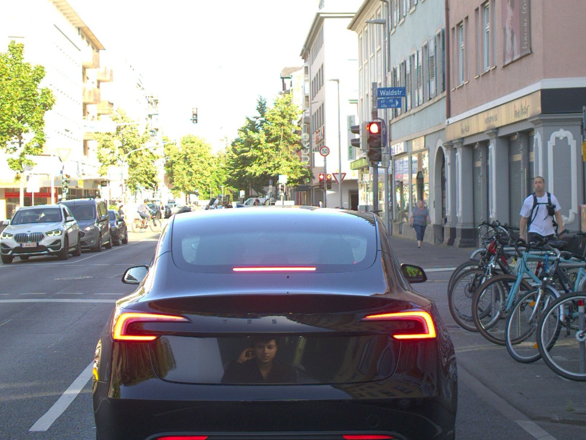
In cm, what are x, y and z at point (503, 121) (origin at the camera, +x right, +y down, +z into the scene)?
(544, -253, 3249)

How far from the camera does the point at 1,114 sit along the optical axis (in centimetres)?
4359

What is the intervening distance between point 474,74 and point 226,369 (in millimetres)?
33194

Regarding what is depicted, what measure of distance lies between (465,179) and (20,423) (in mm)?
31455

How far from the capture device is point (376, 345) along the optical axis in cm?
577

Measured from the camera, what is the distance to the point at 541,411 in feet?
29.2

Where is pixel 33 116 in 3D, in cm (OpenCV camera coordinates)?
(-1103, -436, 5321)

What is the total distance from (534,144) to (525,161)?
220cm

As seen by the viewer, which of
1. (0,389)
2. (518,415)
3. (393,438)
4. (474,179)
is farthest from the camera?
(474,179)

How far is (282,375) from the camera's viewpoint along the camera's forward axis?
575 cm

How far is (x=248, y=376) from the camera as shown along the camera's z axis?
5704 mm

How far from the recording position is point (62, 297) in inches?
769

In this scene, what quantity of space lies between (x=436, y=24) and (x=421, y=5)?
372 cm

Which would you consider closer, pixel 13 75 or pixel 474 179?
pixel 474 179

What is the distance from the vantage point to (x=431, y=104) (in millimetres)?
45822

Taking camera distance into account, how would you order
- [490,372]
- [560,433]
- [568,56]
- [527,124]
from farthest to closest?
[527,124], [568,56], [490,372], [560,433]

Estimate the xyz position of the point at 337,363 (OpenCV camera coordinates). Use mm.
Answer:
(198, 638, 5635)

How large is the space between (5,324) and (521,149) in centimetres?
1957

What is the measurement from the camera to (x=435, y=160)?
46.0 metres

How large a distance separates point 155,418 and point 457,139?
116ft

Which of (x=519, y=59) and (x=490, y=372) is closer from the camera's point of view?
(x=490, y=372)

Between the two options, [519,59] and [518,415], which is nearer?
[518,415]

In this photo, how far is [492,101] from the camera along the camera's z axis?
34.6 meters
